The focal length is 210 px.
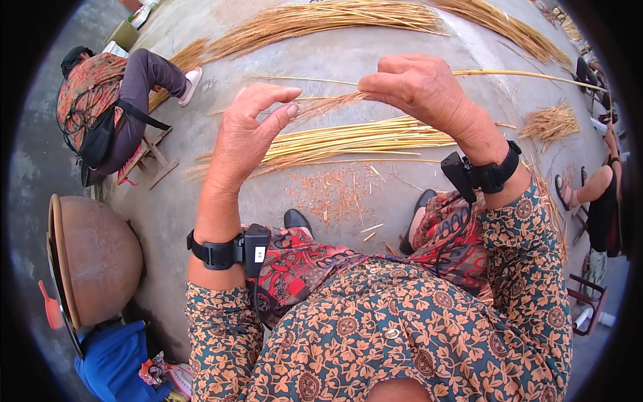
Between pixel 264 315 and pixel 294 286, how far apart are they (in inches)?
3.11

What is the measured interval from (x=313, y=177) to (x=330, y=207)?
11.8cm

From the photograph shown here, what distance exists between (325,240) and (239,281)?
470 mm

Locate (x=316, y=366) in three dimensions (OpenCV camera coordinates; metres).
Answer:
(-0.004, 0.155, 0.161)

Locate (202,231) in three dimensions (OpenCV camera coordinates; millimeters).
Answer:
(-135, 25, 207)

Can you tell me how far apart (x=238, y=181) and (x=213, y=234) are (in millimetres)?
68

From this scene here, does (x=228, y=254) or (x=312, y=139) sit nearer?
(x=228, y=254)

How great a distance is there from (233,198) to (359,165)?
0.550m

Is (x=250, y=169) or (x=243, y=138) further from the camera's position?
(x=250, y=169)

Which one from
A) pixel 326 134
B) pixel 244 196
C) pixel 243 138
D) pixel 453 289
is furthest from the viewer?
pixel 244 196

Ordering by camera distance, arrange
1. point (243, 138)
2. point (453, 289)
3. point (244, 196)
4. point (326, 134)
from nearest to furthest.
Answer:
1. point (243, 138)
2. point (453, 289)
3. point (326, 134)
4. point (244, 196)

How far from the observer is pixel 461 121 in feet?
0.529

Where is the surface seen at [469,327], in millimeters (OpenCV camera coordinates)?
(148, 119, 140)

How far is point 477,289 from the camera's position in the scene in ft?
0.895

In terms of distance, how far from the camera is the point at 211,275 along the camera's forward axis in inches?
8.74

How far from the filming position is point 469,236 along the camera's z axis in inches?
10.56

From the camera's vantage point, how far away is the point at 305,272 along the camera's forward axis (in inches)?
15.30

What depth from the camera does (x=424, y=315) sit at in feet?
0.594

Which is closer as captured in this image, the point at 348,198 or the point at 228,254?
the point at 228,254

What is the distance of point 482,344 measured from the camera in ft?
0.369

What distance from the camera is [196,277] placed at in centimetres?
22.0

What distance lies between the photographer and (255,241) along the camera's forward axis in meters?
0.240

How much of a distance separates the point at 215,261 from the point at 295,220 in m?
0.482
